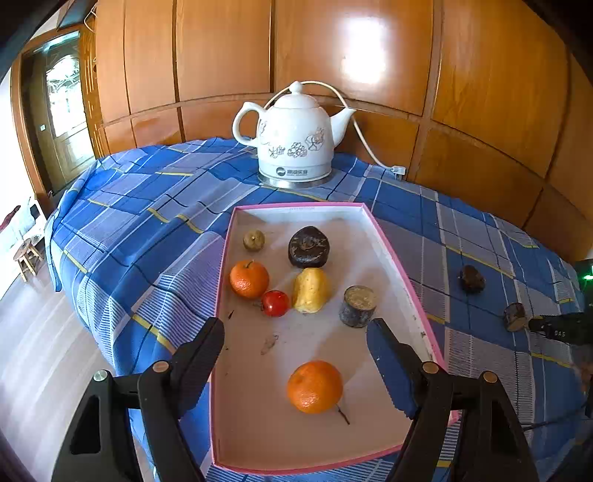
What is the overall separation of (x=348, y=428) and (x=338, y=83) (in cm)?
60.3

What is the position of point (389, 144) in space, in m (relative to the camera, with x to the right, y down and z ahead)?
(0.224, -0.271, 0.458)

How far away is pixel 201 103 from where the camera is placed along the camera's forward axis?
1.840 ft

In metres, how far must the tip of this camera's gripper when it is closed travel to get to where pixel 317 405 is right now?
0.07

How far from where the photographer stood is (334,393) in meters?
0.14

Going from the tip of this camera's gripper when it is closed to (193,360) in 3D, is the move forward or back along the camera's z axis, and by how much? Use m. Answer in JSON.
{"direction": "back", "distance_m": 0.056}

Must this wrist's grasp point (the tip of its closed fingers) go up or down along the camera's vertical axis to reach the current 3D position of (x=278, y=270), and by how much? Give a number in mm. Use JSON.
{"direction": "up", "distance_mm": 21}

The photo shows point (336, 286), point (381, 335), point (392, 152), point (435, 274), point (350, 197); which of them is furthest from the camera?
point (392, 152)

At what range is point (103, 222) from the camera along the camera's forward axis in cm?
34.1

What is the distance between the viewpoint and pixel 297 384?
5.60 inches

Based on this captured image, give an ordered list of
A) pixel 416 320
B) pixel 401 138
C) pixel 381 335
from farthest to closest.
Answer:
pixel 401 138 > pixel 416 320 > pixel 381 335

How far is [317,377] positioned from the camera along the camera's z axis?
0.14 metres

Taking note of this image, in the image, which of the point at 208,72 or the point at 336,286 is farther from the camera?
the point at 208,72

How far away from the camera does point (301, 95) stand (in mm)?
333

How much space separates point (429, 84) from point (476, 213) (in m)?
0.31

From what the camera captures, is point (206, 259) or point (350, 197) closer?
point (206, 259)

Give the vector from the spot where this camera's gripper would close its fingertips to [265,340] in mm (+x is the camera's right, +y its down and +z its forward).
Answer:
(-27, 40, 67)

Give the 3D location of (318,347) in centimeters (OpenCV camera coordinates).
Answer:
(2.1, 8.0, 19.3)

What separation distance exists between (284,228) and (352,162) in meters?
0.32

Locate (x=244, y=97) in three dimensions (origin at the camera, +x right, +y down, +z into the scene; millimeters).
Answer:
(-143, -454, 512)

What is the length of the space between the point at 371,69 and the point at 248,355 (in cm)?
56.9

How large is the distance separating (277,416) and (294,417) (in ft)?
0.04

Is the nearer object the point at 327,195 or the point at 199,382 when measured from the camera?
the point at 199,382

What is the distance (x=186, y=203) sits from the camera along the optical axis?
0.36m

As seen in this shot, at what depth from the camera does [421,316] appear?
187 mm

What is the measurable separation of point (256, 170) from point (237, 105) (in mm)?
277

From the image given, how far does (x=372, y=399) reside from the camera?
15.8 cm
